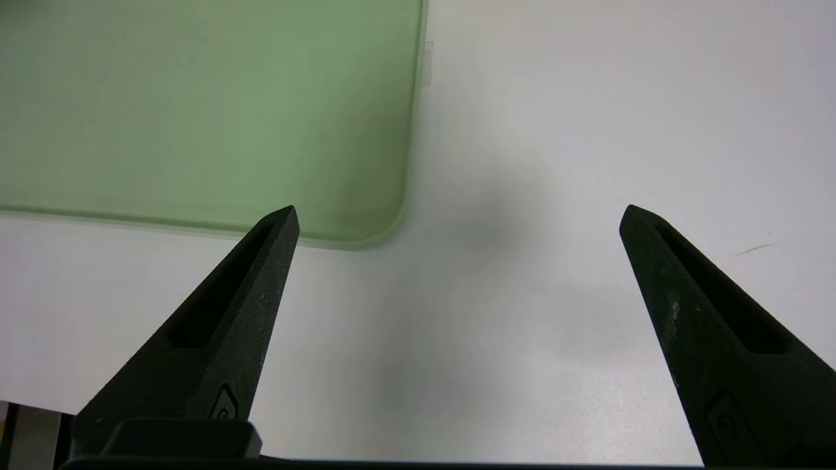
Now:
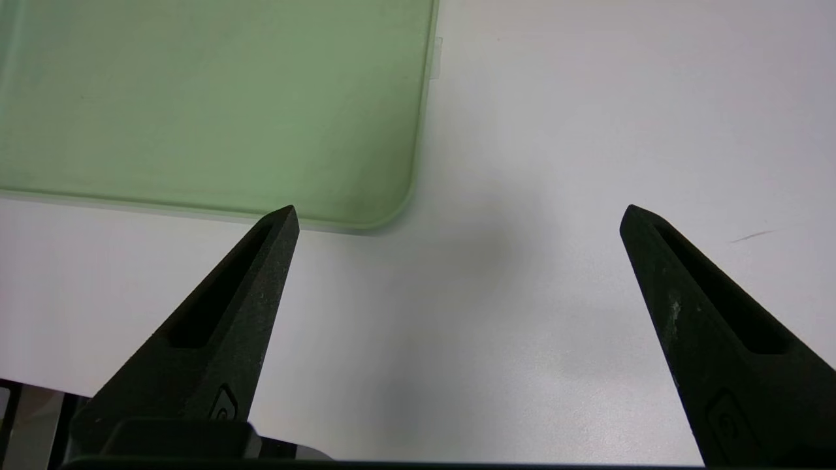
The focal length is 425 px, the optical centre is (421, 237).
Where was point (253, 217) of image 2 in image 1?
[243, 233]
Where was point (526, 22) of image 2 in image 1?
[521, 22]
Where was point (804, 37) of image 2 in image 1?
[812, 34]
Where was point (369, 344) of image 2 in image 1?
[368, 362]
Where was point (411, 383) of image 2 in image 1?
[411, 401]
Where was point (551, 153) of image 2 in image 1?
[549, 162]
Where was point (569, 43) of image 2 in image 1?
[566, 44]
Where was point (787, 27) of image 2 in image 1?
[794, 23]
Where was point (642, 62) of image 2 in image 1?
[642, 64]
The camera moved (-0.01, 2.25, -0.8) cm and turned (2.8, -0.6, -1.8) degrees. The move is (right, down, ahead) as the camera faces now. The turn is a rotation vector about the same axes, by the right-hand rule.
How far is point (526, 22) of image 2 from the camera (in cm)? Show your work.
Same point in image 1: (521, 22)
Lens distortion: small
With the camera's turn undone = (521, 22) rotated by (-2.8, 0.6, 1.8) degrees = (530, 50)
Parallax in y = 50 - 22 = 28 px
Pixels from centre = 50 - 237 = -187 px
Depth = (focal length × move down - pixels from centre × move ahead) / parallax = (425 × 2.25 - (-187) × (-0.8)) / 28 = (956.25 - 149.6) / 28 = 806.65 / 28 = 28.8 cm
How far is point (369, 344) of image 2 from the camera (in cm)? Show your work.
Same point in image 1: (368, 362)
Lens distortion: small
With the camera's turn undone = (368, 362) rotated by (-2.8, 0.6, 1.8) degrees = (367, 383)
Parallax in y = 383 - 344 = 39 px
Pixels from centre = 383 - 237 = 146 px
Depth = (focal length × move down - pixels from centre × move ahead) / parallax = (425 × 2.25 - 146 × (-0.8)) / 39 = (956.25 - (-116.8)) / 39 = 1073.05 / 39 = 27.5 cm
